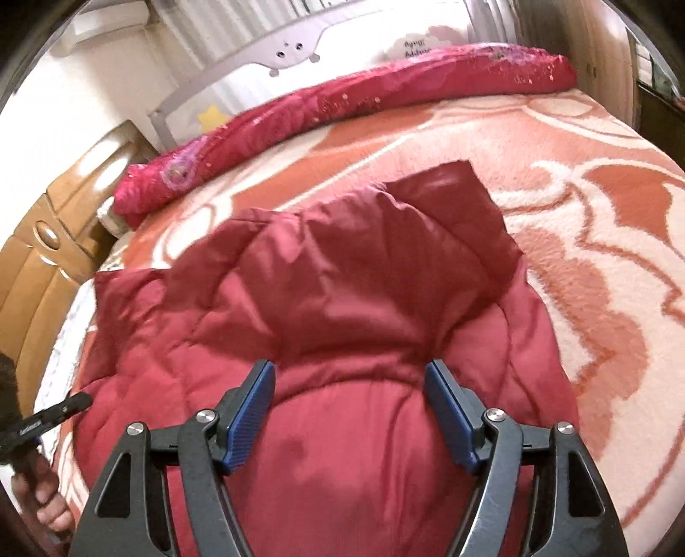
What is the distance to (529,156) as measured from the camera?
0.281 meters

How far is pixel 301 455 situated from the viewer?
9.4 centimetres

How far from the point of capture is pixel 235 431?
0.069 meters

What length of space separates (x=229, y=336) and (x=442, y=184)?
155 mm

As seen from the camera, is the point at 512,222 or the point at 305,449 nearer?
the point at 305,449

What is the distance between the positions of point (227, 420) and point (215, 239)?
0.462 feet

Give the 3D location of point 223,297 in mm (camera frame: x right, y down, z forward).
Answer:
(-81, 3, 158)

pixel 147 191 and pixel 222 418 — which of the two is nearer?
pixel 222 418

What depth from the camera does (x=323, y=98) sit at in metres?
0.575

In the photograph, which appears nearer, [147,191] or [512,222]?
[512,222]

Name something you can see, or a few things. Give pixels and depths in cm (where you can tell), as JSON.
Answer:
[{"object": "grey bed rail", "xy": [296, 47]}, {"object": "pink-red rolled quilt", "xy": [343, 99], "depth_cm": 56.3}]

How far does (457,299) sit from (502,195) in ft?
0.697

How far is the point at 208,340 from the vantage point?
0.150m

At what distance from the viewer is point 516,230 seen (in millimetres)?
223

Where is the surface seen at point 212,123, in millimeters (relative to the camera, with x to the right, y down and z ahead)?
(-765, -955, 1115)

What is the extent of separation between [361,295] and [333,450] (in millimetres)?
77

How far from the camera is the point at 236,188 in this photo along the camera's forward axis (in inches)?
22.06

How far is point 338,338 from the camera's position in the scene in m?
0.131
